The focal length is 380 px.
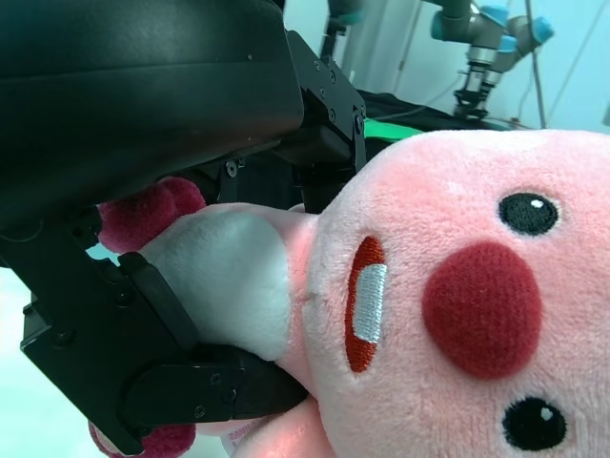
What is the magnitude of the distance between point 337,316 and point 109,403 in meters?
0.050

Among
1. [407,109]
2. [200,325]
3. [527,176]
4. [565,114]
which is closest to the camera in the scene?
[527,176]

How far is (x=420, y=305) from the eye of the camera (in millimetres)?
69

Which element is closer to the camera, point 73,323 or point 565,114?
point 73,323

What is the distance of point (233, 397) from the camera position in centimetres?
8.6

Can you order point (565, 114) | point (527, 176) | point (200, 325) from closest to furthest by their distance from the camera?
point (527, 176) < point (200, 325) < point (565, 114)

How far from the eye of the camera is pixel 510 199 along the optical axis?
68mm

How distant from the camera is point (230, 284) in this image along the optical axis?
0.087m

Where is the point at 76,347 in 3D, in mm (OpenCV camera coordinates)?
(-45, 23, 72)

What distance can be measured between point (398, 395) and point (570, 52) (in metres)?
2.103

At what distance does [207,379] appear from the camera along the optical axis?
3.26 inches

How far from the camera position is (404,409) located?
6.7cm

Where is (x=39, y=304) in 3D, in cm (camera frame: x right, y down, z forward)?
(-5.1, 1.4, 7.0)

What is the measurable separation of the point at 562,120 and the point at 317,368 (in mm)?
2093

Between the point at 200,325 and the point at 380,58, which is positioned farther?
the point at 380,58

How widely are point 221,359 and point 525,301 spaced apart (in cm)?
6.4

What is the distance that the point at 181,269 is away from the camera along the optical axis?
0.088 m

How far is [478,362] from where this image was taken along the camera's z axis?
0.206 feet

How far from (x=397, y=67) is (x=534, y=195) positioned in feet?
6.337

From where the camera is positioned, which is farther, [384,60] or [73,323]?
[384,60]

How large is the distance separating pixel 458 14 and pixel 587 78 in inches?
43.39

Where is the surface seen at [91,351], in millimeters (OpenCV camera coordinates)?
(-43, 24, 73)

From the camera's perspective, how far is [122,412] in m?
0.078
